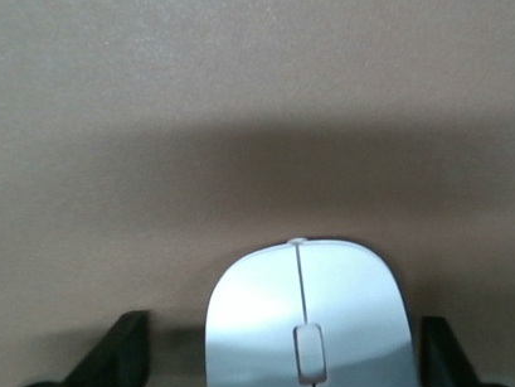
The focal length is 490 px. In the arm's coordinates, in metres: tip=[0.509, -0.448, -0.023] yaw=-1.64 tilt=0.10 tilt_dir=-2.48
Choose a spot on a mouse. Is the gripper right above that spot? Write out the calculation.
Mouse: pixel (309, 354)
Where the gripper would land: (284, 330)
Gap right in the picture: about 0.007 m
Gap up in the picture: about 0.009 m, after correcting for the viewing angle (in raw pixels, the point is below the landing spot)
Picture right, in the arm's axes = (cos(yaw), sin(yaw)) = (cos(-1.64), sin(-1.64)) = (-0.069, -0.998)
Picture up, in the arm's axes = (-sin(yaw), cos(yaw)) = (0.998, -0.069)
Move = gap right * picture right + gap up * picture up = 0.007 * (-0.069, -0.998) + 0.009 * (0.998, -0.069) = (0.008, -0.008) m
New position = tip + move = (0.509, -0.448) + (0.008, -0.008) = (0.517, -0.456) m
Distance to move = sqrt(0.008^2 + (-0.008)^2) = 0.011 m
Lined up (within 0.02 m)? 0.011 < 0.02, so yes
